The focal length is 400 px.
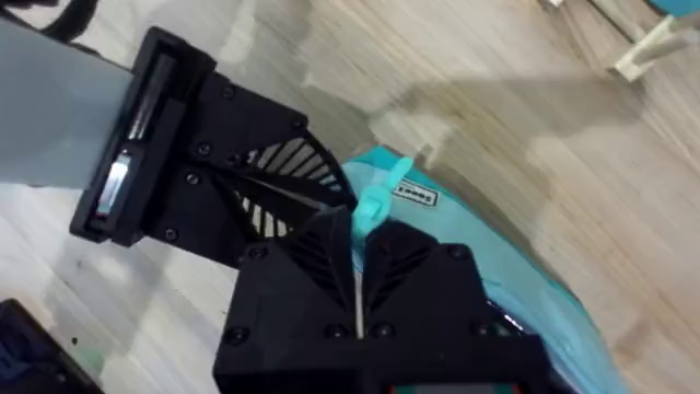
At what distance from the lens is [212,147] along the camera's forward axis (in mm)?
194

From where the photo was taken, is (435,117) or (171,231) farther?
(435,117)

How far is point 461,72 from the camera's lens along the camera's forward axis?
29.1 cm

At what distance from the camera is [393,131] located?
30.7 cm

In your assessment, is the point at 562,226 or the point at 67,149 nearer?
the point at 67,149

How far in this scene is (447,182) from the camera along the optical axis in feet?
0.999

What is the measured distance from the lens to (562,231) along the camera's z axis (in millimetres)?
292

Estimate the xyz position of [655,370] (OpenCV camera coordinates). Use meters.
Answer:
(0.220, 0.131, 0.293)

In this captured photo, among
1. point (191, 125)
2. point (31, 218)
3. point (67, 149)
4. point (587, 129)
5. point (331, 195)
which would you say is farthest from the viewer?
point (31, 218)

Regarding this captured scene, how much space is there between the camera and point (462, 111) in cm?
29.4

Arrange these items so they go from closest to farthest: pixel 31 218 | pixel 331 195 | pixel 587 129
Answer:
1. pixel 331 195
2. pixel 587 129
3. pixel 31 218

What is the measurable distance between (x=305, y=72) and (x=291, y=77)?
1.2 centimetres

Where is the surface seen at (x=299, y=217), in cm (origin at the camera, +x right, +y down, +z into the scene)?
(-3.0, 1.4, 21.4)

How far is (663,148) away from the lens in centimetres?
27.2

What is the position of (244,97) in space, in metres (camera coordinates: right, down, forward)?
(-0.054, -0.045, 0.194)

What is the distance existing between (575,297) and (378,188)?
196 mm

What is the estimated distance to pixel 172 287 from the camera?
369 mm

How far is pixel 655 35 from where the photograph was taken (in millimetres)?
249

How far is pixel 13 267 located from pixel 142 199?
1.124 ft

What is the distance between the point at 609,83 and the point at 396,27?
0.500ft

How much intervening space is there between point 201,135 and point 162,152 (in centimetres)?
2.1

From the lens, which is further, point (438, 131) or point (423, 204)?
point (438, 131)

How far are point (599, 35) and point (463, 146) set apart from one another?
4.50 inches
